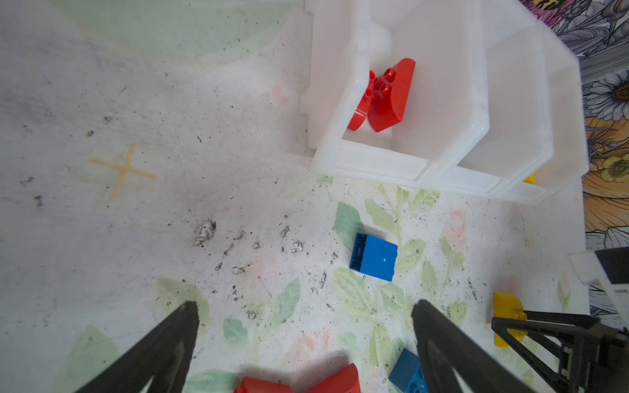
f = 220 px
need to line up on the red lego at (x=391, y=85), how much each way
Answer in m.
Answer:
right 0.074 / up 0.078
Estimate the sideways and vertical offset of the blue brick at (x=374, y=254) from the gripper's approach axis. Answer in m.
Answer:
right 0.057 / down 0.043
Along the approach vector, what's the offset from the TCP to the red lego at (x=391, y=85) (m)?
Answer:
0.150
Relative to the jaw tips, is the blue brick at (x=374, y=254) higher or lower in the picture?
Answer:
higher
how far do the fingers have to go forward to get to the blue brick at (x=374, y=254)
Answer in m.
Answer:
0.083
